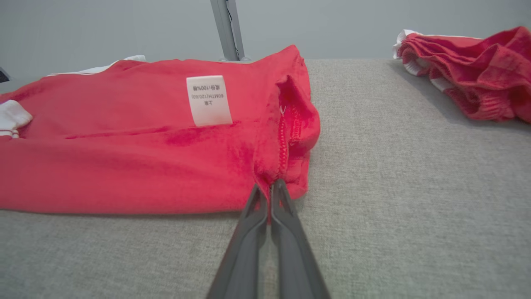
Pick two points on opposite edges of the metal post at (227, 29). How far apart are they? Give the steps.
Physical span ≈ 6.6 cm
Opposite edges: (218, 32), (240, 27)
Span in pixels = √((240 - 218)² + (32 - 27)²) = 23 px
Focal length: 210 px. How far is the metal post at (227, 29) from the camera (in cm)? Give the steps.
Distance from the camera = focal length × physical span / span in pixels = 210 × 6.6 / 23 = 60.3 cm
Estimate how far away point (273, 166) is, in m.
0.104
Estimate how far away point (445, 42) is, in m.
0.171
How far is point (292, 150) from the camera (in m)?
0.123
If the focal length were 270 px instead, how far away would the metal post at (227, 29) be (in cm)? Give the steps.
Distance from the camera = focal length × physical span / span in pixels = 270 × 6.6 / 23 = 77.5 cm
